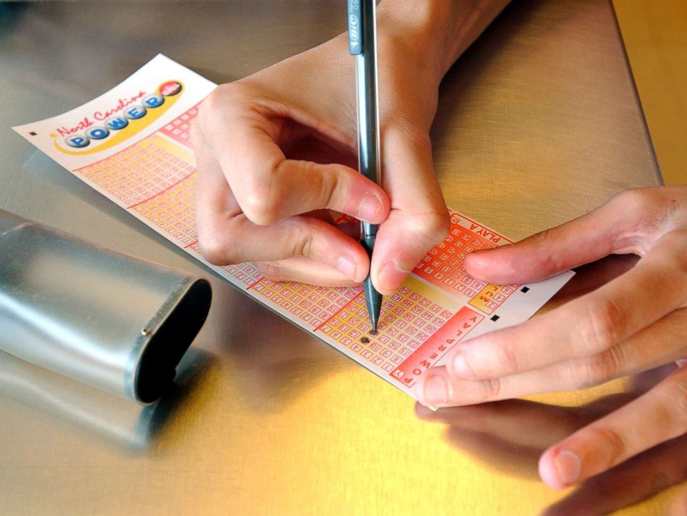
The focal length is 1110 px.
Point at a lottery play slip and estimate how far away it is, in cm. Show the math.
Location: (338, 317)
Endpoints: (22, 125), (508, 325)
Span in pixels = √((508 - 22)² + (325 - 125)²) = 526 px
Real span ≈ 19.5 cm
Depth = focal length · real span / span in pixels = 1110 · 19.5 / 526 = 41.2 cm
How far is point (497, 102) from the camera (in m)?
0.48
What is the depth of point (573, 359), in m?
0.35
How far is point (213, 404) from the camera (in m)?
0.36
